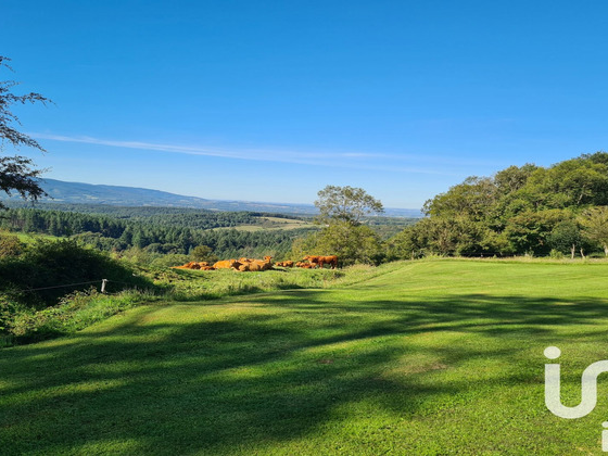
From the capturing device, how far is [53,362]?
6.91 metres

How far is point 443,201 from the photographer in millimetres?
62789

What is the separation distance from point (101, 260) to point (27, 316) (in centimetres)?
1021

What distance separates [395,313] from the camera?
9.86 m

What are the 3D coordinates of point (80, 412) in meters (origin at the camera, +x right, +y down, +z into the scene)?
(-2.73, 2.25, 4.69)

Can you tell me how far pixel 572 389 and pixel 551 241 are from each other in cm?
5144

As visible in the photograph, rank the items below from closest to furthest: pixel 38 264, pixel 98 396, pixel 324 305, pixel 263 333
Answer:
pixel 98 396
pixel 263 333
pixel 324 305
pixel 38 264

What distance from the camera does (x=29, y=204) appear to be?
53.3ft

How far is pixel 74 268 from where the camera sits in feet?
62.6

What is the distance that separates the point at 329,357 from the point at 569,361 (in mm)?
3335

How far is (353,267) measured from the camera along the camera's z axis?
3426 centimetres

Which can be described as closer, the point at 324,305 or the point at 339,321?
the point at 339,321

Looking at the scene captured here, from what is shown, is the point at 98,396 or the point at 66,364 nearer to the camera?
the point at 98,396

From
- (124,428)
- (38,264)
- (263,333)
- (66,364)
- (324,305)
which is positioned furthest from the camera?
(38,264)

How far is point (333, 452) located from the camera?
3636 mm

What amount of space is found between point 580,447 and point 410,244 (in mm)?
51918

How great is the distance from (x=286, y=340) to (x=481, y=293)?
934 cm

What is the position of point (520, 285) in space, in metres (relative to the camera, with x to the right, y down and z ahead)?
(9.16, 2.43, 17.47)

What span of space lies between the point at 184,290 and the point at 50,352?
28.0 feet

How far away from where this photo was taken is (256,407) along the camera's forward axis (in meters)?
4.63

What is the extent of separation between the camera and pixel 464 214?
190 feet

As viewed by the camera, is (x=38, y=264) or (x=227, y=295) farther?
(x=38, y=264)

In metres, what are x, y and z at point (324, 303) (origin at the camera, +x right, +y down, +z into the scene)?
(0.57, 2.23, 11.79)
